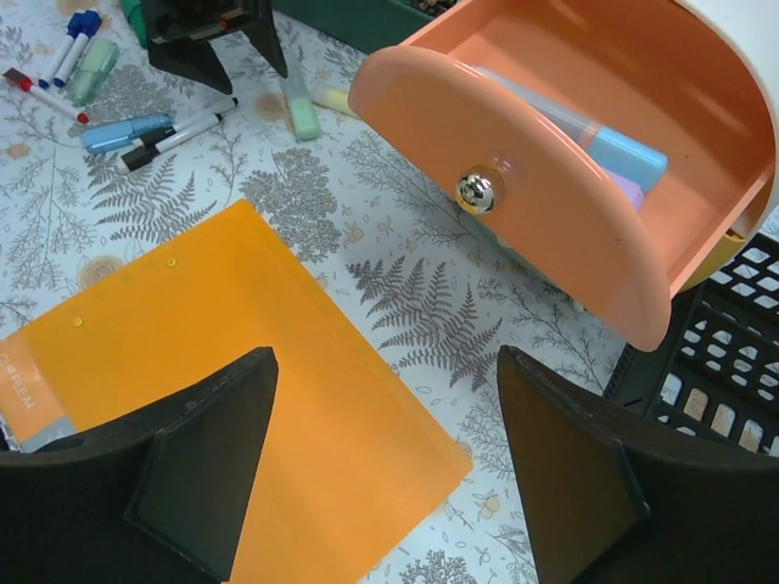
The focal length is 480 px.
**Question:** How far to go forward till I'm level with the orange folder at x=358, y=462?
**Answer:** Approximately 5.6 cm

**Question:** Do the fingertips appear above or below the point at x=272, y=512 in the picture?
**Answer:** Above

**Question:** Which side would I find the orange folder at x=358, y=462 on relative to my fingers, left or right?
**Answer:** Left

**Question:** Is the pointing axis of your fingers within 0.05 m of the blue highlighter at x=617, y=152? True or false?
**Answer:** False

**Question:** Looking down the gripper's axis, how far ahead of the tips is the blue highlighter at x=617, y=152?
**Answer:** Approximately 13.5 cm

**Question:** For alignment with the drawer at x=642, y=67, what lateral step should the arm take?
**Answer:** Right: 15.4 cm

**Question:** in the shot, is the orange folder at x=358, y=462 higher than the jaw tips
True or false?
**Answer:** False

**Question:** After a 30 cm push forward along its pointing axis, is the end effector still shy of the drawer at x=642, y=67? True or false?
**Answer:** False

